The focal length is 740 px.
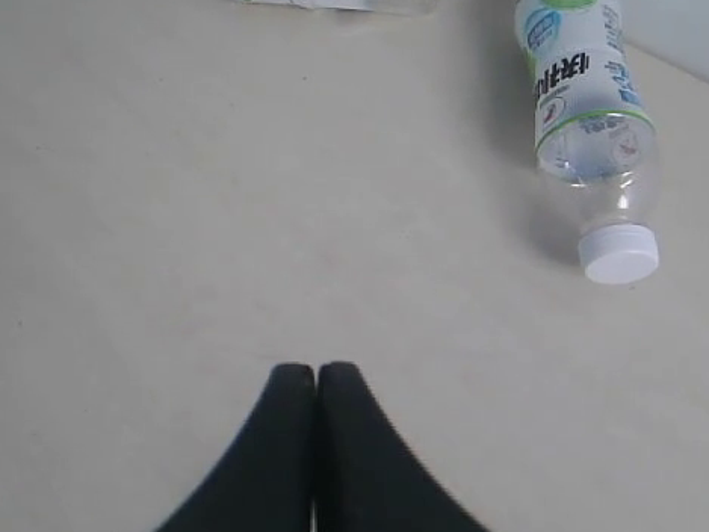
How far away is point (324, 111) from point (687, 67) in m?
0.260

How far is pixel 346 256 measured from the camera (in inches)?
19.51

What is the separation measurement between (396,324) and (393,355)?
0.021 m

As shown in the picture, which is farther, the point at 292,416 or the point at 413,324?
the point at 413,324

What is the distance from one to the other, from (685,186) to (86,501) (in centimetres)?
41.7

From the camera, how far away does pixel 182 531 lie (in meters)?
0.073

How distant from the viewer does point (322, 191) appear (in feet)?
1.716

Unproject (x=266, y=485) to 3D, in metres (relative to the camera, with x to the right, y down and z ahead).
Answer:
(-0.010, 0.024, 0.082)

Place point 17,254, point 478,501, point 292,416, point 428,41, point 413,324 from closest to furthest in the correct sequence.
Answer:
point 292,416
point 478,501
point 413,324
point 17,254
point 428,41

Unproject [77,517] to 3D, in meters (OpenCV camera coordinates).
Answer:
(-0.158, 0.143, 0.430)

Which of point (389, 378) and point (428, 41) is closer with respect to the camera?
point (389, 378)

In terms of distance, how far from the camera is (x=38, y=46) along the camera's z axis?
2.062 feet

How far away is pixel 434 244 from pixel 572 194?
92 millimetres

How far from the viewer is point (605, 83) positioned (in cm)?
45.9

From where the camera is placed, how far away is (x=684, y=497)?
406 millimetres

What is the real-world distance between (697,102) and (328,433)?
0.513 meters

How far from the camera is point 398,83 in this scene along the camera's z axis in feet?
1.856

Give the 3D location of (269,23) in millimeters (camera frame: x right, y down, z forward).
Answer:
(-71, -204, 613)

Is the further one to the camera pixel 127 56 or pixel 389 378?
pixel 127 56

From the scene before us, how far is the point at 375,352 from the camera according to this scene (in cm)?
46.1

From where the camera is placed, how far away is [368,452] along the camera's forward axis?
90mm

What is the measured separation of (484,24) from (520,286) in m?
0.233

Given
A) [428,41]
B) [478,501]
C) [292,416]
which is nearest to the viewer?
[292,416]
